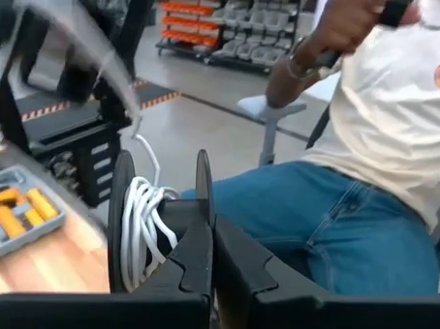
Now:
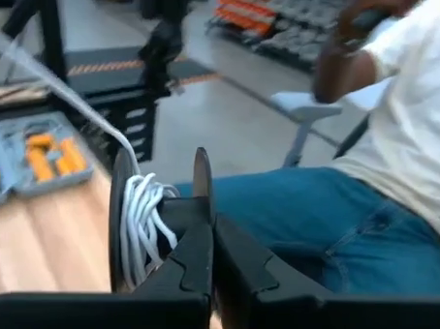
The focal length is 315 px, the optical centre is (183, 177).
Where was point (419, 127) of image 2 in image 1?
[372, 108]
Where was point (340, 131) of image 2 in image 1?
[306, 124]
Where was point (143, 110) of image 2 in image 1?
[106, 144]
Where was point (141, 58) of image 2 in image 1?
[95, 94]
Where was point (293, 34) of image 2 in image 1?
[240, 41]
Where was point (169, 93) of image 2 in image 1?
[129, 122]
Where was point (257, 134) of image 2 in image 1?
[226, 142]
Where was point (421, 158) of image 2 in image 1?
[379, 137]
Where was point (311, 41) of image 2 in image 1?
[258, 45]
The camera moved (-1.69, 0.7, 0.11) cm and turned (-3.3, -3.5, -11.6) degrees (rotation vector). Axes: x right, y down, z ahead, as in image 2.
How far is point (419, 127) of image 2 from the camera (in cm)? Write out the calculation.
Same point in image 1: (372, 108)
Lens distortion: small
With the camera's turn undone = (372, 108) rotated by (3.3, 3.5, 11.6) degrees = (414, 129)
Disparity in x = 414 - 419 = -5 px, too small to triangulate
Depth ≈ 69.1 cm
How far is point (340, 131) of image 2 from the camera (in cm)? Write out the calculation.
Same point in image 1: (306, 124)
Lens distortion: small
With the camera's turn undone = (306, 124) rotated by (3.3, 3.5, 11.6) degrees = (340, 132)
Disparity in y = 132 - 131 = 1 px, too small to triangulate
Depth ≈ 232.8 cm
